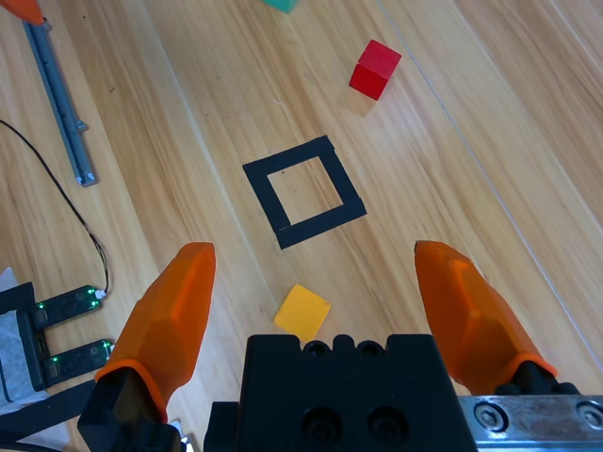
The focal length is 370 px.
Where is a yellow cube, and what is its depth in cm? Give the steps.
Location: (302, 313)
Endpoints: (283, 302), (321, 325)
Size in the image = sqrt((321 - 283)^2 + (325 - 302)^2) = 44 px
Real size ≈ 3.8 cm
Depth = focal length * real size / size in the image = 370 * 3.8 / 44 = 32.0 cm
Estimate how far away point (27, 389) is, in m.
0.303
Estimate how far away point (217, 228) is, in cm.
37.8
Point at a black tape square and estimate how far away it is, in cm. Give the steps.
Location: (289, 234)
Endpoints: (263, 209), (344, 170)
Size in the image = sqrt((344 - 263)^2 + (209 - 170)^2) = 90 px
Real size ≈ 10.1 cm
Depth = focal length * real size / size in the image = 370 * 10.1 / 90 = 41.5 cm
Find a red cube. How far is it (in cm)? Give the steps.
Location: (378, 63)
Endpoints: (359, 61), (389, 78)
Size in the image = sqrt((389 - 359)^2 + (78 - 61)^2) = 34 px
Real size ≈ 3.9 cm
Depth = focal length * real size / size in the image = 370 * 3.9 / 34 = 42.4 cm
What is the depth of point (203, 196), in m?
0.385
